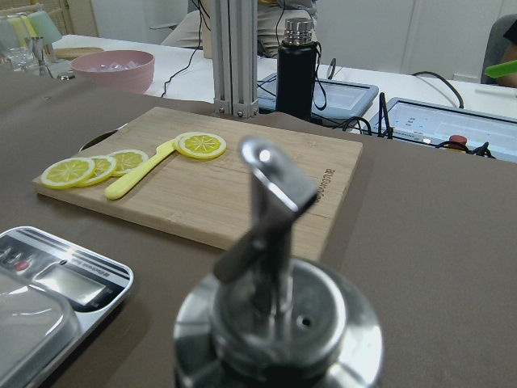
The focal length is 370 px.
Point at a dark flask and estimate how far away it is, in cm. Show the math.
Location: (296, 50)
Endpoints: (277, 67), (315, 70)
Size in pixels = √((315 − 277)² + (70 − 67)²) = 38 px
Actual size ≈ 6.9 cm
Distance = focal length × actual size / size in pixels = 370 × 6.9 / 38 = 67.2 cm
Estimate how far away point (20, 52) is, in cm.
99.5
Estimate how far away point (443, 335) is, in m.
0.28
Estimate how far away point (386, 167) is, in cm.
47.5
